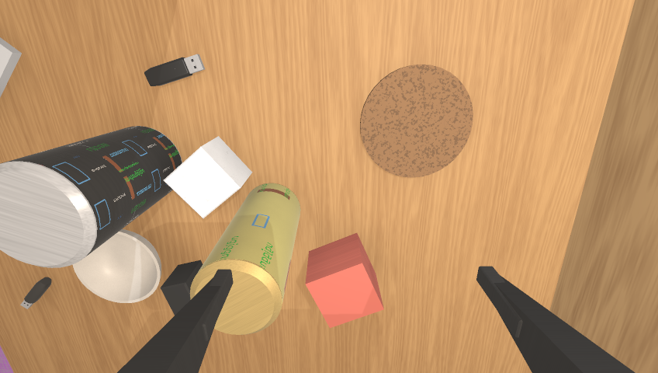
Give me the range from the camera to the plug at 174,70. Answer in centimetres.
Maybe 25.4 centimetres.
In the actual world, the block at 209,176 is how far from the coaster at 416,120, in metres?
It's about 0.178 metres.
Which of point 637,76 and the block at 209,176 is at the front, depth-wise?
Pretty sure it's the block at 209,176.
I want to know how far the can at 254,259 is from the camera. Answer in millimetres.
179 millimetres, roughly.
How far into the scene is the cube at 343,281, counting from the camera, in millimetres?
Approximately 271 millimetres.
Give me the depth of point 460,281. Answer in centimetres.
It's 33.4 centimetres away.
